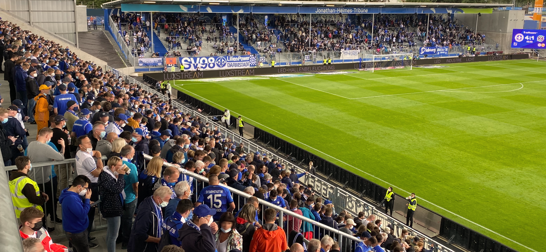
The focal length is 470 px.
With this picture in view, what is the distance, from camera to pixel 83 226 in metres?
6.24

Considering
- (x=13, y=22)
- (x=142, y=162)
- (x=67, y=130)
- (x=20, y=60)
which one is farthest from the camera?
(x=13, y=22)

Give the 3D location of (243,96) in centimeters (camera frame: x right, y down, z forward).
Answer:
(-225, -232, 3650)

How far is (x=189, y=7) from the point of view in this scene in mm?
50688

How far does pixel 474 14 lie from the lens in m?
72.2

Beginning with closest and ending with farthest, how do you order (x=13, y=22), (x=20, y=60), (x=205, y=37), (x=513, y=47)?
1. (x=20, y=60)
2. (x=13, y=22)
3. (x=205, y=37)
4. (x=513, y=47)

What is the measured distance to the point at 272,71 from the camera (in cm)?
4828

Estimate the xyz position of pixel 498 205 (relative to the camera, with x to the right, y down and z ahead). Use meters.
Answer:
(8.11, 2.86, 17.00)

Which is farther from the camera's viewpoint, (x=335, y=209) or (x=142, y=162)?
(x=335, y=209)

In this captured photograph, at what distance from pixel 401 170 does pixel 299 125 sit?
8567mm

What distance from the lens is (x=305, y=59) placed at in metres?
52.0

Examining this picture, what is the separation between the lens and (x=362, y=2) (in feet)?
194

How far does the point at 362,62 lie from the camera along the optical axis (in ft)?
172

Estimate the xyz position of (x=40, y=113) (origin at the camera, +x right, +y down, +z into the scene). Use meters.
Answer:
(-5.35, -0.29, 10.85)

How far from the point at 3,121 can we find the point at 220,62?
3902 centimetres

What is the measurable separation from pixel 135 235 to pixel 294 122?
22.7 meters

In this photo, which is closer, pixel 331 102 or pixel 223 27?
pixel 331 102

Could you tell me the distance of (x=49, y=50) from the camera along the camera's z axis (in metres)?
20.6

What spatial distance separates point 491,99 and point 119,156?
3429 cm

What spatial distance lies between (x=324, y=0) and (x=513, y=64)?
90.6ft

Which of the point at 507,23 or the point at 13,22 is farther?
the point at 507,23

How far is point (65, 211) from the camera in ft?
20.1

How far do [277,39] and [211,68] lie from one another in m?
12.3
